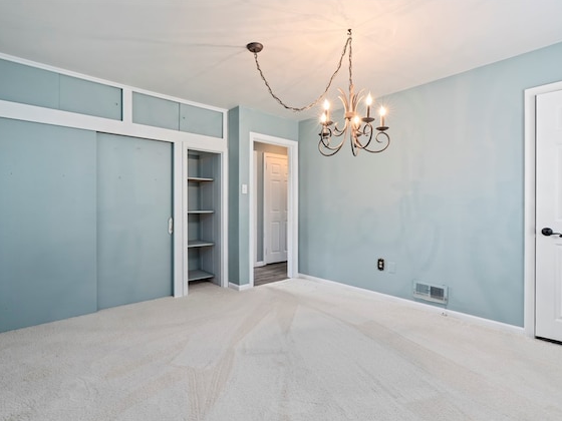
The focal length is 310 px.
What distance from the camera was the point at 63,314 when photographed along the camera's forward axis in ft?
10.0

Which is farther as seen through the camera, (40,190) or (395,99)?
(395,99)

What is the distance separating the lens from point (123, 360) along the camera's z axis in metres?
2.29

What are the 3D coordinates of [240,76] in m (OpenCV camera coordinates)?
(-0.42, -1.37, 3.21)

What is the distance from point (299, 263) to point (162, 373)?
3022 millimetres

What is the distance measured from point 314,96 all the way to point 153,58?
5.98 feet

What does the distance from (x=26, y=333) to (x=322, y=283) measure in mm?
3340

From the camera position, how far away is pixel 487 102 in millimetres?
2992

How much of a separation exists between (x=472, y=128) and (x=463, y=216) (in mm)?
856

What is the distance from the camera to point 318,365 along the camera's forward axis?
7.33 ft

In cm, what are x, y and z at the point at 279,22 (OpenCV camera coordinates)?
(-1, -135, 226)

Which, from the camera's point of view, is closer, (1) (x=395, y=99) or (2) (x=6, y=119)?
(2) (x=6, y=119)

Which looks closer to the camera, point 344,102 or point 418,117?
point 344,102

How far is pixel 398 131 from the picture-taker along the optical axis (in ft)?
12.0

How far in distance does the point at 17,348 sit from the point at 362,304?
321 centimetres

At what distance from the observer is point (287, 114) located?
14.8 feet

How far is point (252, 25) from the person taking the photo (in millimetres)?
2300

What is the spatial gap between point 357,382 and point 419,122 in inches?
107

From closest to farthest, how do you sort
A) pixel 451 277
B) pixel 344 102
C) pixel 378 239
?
pixel 344 102 < pixel 451 277 < pixel 378 239

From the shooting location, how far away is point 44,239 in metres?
2.93

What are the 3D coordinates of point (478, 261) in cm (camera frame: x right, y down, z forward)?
(191, 49, 307)

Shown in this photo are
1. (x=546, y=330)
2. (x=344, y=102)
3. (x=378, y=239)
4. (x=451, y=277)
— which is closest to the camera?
(x=344, y=102)

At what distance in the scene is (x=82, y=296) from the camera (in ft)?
10.4
